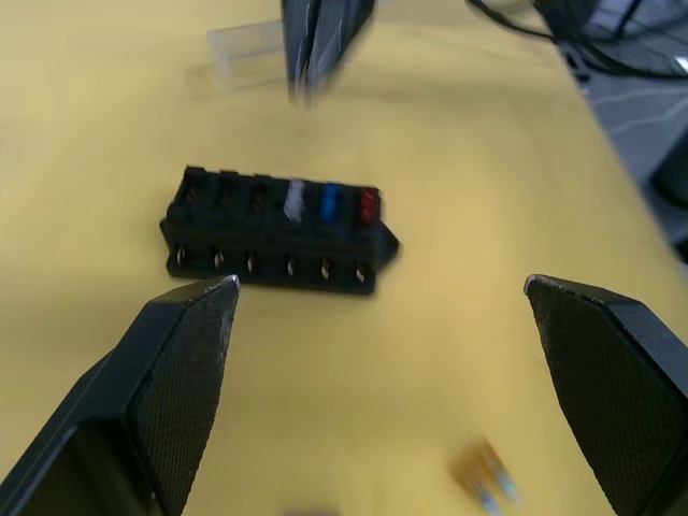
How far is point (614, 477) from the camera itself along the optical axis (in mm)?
69

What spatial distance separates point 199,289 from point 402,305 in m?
0.116

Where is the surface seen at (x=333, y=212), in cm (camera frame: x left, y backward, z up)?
(0.5, -17.7, 1.8)

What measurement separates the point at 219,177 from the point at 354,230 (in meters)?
0.063

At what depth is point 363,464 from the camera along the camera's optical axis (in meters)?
0.148

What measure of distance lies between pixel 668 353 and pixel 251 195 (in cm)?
15.4

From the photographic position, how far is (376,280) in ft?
0.610

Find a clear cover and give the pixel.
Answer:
(246, 55)

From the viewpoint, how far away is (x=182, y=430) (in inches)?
2.65

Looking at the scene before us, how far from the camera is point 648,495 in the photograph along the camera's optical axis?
0.063 m

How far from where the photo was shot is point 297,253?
17.6 centimetres

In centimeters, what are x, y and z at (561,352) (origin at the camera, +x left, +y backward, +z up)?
(-4.3, -8.4, -1.9)

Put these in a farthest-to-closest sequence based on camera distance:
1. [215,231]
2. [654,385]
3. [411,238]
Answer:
[411,238] → [215,231] → [654,385]

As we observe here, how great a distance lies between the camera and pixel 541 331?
94mm

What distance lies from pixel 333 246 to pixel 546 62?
255 mm

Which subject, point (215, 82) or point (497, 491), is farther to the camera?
point (215, 82)

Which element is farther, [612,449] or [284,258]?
[284,258]

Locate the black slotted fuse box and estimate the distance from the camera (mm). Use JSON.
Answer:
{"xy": [283, 232], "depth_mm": 172}

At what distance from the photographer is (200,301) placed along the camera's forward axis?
0.256ft
